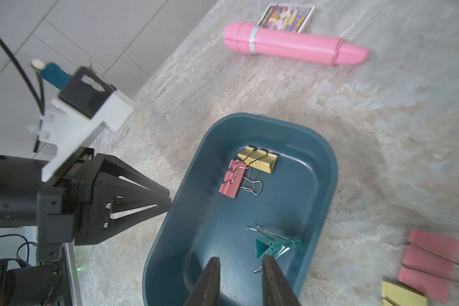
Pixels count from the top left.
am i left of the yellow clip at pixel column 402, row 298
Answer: yes
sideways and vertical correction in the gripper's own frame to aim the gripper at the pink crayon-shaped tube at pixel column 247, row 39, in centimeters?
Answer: The in-plane displacement from the gripper axis to the pink crayon-shaped tube at pixel column 247, row 39 amounts to 0.8 centimeters right and 13.3 centimeters up.
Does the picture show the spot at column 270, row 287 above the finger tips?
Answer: No.
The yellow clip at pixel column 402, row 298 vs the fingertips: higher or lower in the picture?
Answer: In the picture, the yellow clip at pixel column 402, row 298 appears lower than the fingertips.
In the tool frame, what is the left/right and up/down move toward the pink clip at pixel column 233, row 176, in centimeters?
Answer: The in-plane displacement from the gripper axis to the pink clip at pixel column 233, row 176 amounts to 1.2 centimeters left and 4.0 centimeters down.
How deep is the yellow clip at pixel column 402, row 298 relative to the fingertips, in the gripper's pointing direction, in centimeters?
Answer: I'd say 2.8 centimeters.
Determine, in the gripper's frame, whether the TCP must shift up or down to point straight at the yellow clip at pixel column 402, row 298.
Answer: In the tool frame, the vertical direction toward the yellow clip at pixel column 402, row 298 is down.
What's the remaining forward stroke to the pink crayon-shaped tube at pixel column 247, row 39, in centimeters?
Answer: 29.2 centimeters or so.
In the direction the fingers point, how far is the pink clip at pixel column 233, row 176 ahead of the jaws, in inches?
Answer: 6.2 inches along the approach axis.
